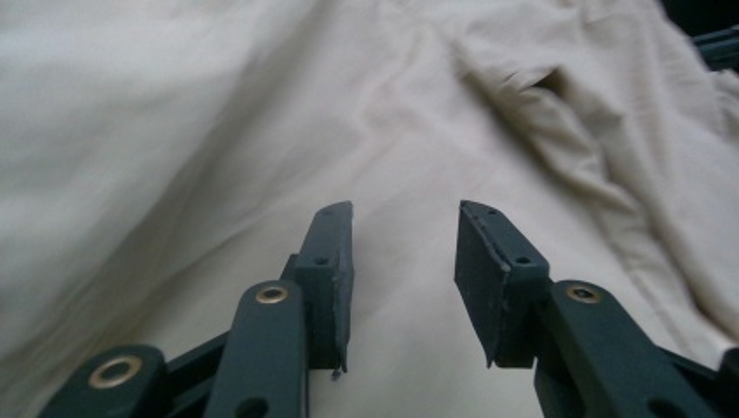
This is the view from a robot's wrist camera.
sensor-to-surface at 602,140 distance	24 cm
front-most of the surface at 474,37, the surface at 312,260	the surface at 312,260
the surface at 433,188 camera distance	19 cm
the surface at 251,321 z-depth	6 cm
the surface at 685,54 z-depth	32 cm
